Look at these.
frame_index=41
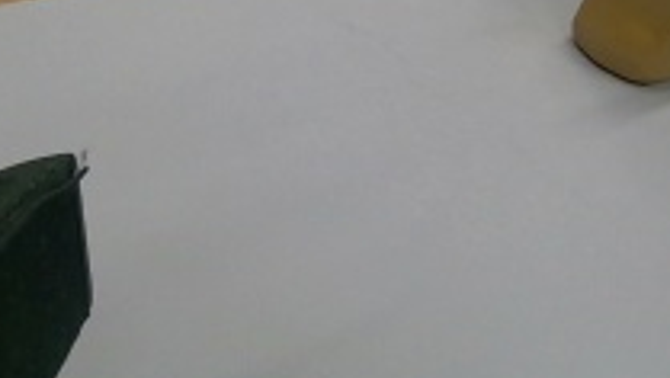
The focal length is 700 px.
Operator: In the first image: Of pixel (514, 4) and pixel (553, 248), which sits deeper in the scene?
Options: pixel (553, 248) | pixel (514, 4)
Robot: pixel (514, 4)
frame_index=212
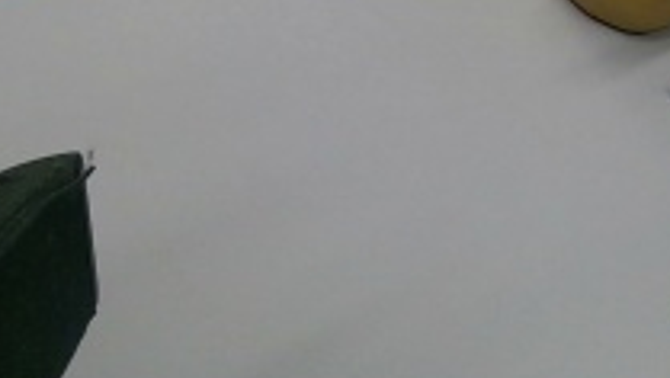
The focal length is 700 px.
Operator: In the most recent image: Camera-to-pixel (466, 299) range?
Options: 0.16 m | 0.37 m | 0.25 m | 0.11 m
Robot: 0.25 m
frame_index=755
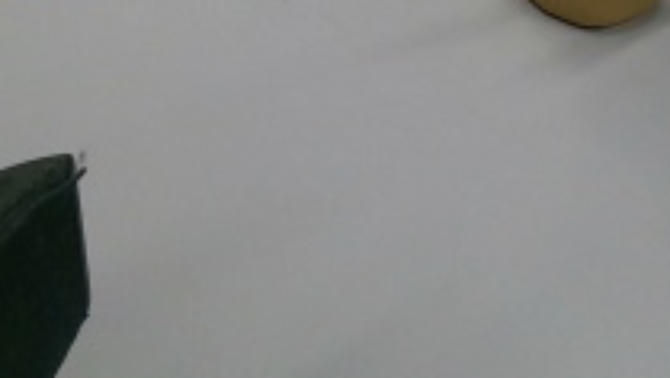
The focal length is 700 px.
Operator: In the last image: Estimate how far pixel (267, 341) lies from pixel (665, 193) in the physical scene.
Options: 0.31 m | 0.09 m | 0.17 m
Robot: 0.17 m
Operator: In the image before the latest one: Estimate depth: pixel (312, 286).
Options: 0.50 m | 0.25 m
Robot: 0.25 m
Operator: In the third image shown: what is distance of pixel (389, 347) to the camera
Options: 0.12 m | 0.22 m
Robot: 0.22 m
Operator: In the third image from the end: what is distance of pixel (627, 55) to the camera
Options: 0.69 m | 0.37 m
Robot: 0.37 m
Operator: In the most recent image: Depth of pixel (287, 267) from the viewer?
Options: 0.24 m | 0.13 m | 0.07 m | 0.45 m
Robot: 0.24 m
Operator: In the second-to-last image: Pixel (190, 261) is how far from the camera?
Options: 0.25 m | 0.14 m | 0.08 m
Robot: 0.25 m
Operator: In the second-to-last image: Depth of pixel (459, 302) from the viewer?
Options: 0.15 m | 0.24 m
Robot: 0.24 m
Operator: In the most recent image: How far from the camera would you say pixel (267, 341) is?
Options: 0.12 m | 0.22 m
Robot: 0.22 m
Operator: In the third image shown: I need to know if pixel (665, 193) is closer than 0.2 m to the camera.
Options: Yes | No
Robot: No
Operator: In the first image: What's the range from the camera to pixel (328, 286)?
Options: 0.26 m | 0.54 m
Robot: 0.26 m
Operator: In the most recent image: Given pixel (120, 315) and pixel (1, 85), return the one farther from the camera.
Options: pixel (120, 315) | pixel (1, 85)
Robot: pixel (1, 85)
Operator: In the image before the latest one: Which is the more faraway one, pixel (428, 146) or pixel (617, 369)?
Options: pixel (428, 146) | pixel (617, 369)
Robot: pixel (428, 146)
